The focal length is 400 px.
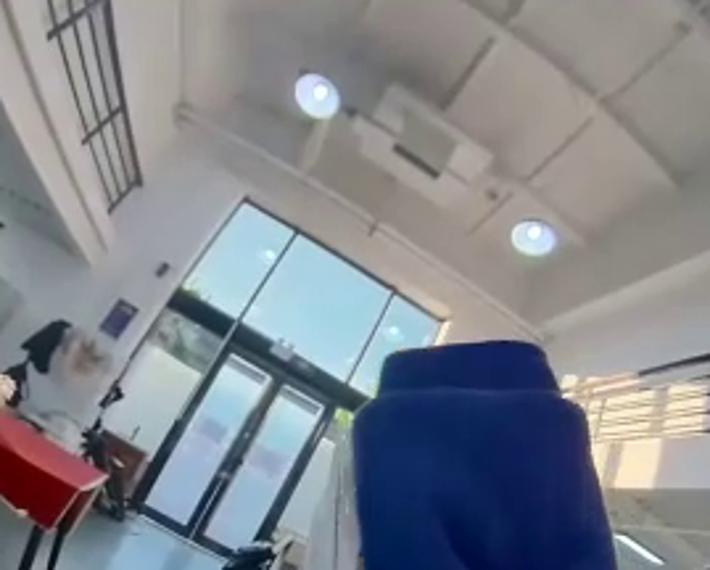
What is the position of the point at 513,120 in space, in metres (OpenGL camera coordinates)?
(1.982, 2.131, -5.013)

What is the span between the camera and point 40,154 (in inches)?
113.91

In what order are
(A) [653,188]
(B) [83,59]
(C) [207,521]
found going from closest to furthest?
(B) [83,59], (C) [207,521], (A) [653,188]

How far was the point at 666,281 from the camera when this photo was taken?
410.2 cm

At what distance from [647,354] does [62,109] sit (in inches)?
236.27

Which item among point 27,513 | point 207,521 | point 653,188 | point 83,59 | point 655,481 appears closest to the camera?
point 27,513

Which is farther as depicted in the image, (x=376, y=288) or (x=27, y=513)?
(x=376, y=288)

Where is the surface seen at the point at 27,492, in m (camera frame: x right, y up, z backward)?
(-1.132, -0.657, -0.990)

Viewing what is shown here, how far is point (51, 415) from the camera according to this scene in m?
2.855

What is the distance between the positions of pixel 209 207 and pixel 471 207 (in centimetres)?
373.9

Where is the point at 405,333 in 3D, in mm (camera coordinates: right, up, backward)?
(737, -694, -5832)

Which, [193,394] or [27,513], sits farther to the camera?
[193,394]

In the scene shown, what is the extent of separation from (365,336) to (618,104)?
4.311 metres

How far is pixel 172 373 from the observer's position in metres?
4.484

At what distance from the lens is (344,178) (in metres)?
6.038

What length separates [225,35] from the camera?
4.861 meters

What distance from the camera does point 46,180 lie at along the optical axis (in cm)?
311.8

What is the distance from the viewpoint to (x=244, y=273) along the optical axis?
5357mm

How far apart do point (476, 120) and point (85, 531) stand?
244.52 inches

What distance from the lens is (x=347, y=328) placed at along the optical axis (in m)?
5.549

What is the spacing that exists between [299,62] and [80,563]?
6083 mm

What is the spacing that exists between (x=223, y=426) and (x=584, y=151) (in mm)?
5651
